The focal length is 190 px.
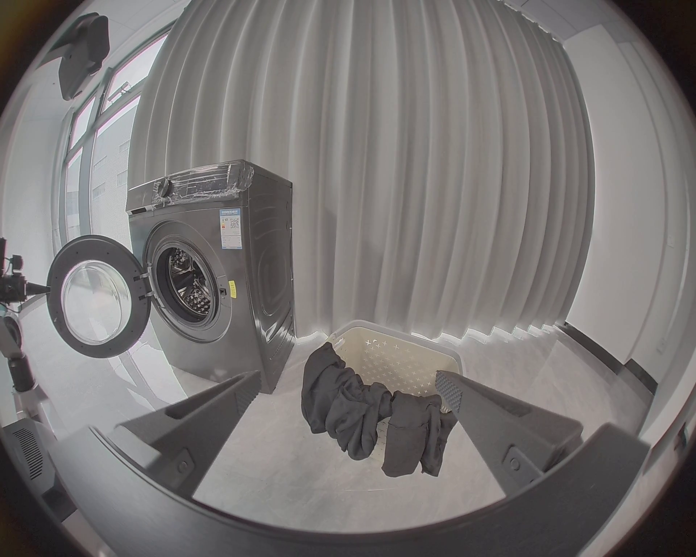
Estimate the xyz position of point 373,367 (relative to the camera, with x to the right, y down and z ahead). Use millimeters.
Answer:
(92, 328, 653)

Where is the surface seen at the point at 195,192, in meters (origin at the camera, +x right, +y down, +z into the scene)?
(-0.426, -0.240, 0.404)

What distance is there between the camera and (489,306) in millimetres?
1026

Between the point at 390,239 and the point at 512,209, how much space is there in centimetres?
76.1

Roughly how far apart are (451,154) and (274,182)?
0.824 metres

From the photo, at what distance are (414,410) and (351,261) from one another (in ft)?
2.431

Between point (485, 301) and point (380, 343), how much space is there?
2.854 feet

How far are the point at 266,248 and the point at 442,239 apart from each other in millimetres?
823

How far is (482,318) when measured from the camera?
1064 millimetres

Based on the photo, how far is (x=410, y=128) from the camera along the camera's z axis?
0.717 metres

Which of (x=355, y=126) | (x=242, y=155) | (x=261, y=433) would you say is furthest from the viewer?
(x=242, y=155)

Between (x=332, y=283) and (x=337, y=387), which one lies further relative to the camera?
(x=332, y=283)

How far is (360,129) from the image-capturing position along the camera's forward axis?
0.732m

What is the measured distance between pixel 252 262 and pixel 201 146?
85.5cm

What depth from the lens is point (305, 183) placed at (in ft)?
2.623

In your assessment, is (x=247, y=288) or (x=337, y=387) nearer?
(x=337, y=387)

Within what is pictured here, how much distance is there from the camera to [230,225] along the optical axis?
1.444ft

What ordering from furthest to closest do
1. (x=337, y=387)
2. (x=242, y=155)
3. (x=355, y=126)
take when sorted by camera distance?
1. (x=242, y=155)
2. (x=355, y=126)
3. (x=337, y=387)

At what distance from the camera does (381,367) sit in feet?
2.084

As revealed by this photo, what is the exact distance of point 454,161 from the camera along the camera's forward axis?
0.757m

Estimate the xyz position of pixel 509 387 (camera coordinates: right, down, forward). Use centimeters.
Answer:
(80.6, 54.5, 67.7)

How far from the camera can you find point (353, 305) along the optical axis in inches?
41.42
